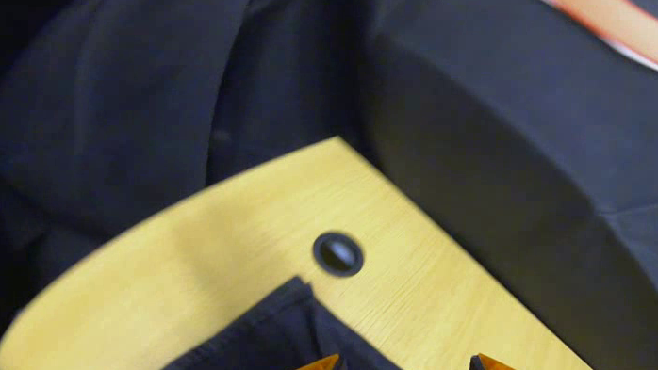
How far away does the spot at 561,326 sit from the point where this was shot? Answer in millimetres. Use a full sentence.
Seen from the camera, the spot at 561,326 lies at a depth of 293 millimeters.
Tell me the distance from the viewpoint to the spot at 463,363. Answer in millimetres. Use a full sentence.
As far as I can tell, the spot at 463,363 is 234 millimeters from the camera.
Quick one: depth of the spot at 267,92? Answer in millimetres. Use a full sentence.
The camera sees the spot at 267,92 at a depth of 517 millimeters.
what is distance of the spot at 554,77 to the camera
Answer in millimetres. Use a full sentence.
In camera coordinates, the spot at 554,77 has a depth of 219 millimeters.
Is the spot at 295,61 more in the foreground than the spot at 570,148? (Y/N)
N.
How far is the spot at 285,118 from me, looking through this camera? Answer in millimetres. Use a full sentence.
Seen from the camera, the spot at 285,118 lies at a depth of 522 millimeters.
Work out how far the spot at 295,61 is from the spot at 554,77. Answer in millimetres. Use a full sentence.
The distance of the spot at 295,61 from the spot at 554,77 is about 368 millimeters.
